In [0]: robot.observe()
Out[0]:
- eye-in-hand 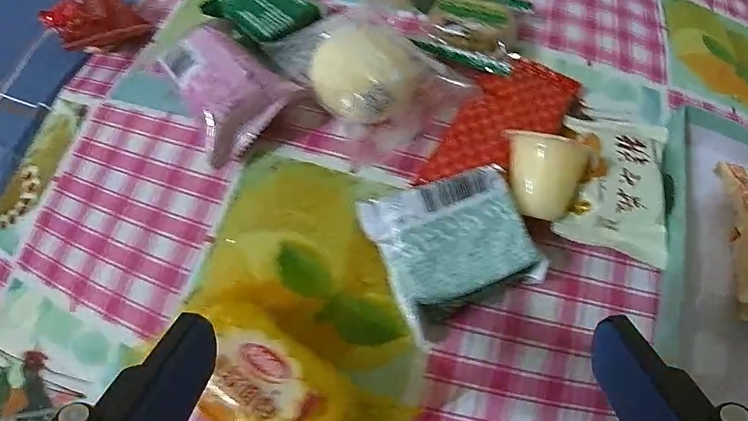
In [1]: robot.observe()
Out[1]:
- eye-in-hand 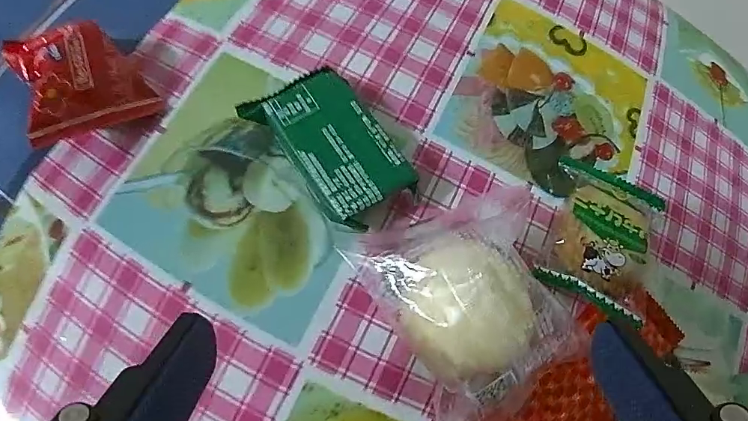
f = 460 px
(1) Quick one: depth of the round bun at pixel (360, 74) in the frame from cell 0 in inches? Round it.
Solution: 9
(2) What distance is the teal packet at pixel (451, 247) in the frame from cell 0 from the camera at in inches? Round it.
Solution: 8
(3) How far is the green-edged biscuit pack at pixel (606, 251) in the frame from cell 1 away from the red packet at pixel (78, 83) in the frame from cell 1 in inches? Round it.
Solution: 10
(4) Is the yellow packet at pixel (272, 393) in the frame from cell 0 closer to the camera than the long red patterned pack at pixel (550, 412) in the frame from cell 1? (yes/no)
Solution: yes
